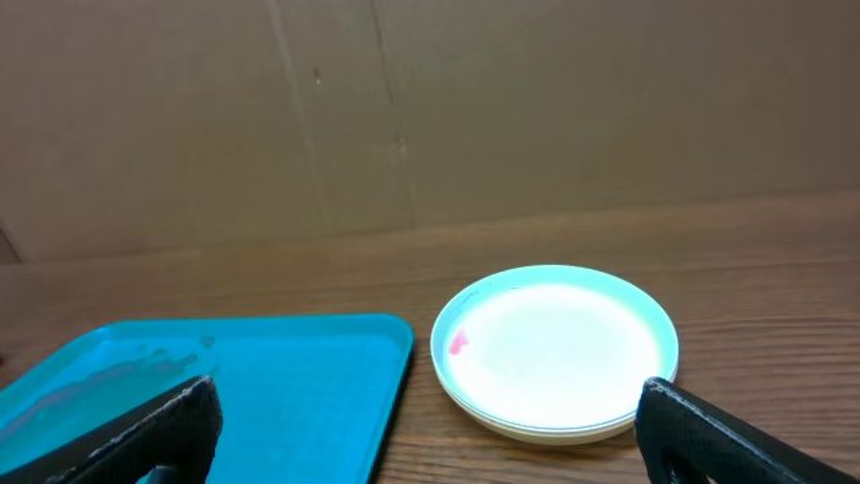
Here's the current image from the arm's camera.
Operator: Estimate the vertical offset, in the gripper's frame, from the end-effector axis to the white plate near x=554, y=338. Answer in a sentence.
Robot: The up/down move of the end effector in its own frame that lines it up with the white plate near x=554, y=338 is 0.155 metres down.
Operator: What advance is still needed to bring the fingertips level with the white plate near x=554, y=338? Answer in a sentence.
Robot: Moving straight along its axis, the tool tip reaches the level of the white plate after 0.227 metres.
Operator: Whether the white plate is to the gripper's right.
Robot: Yes
